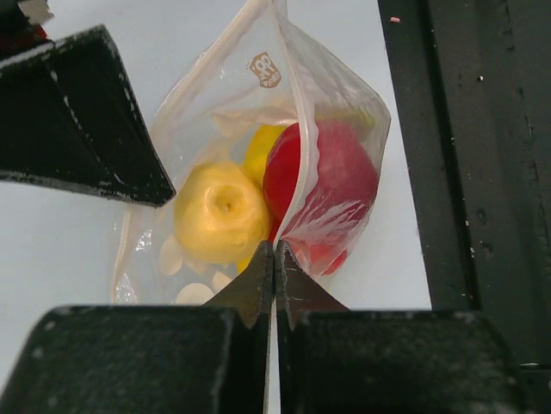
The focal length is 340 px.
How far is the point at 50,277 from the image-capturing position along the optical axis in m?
0.451

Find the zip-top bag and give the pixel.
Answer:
(331,94)

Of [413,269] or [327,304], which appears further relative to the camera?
[413,269]

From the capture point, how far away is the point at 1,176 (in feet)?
0.391

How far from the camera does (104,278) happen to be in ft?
1.398

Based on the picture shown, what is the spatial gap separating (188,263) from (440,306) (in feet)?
0.791

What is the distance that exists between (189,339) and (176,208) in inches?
7.87

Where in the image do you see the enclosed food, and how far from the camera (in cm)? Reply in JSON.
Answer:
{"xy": [222, 211], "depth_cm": 22.4}

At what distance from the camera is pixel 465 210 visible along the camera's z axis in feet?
1.014

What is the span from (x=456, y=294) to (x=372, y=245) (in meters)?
0.089

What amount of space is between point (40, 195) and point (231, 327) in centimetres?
52.3

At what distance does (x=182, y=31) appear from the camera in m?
0.386

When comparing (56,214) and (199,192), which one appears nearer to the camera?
(199,192)

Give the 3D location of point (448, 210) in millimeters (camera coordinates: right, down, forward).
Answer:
(161, 0, 317)

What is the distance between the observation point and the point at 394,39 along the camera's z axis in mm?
327

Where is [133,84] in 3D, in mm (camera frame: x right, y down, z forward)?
(-177, -152, 407)

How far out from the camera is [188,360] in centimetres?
3.1

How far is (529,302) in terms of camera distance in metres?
0.294
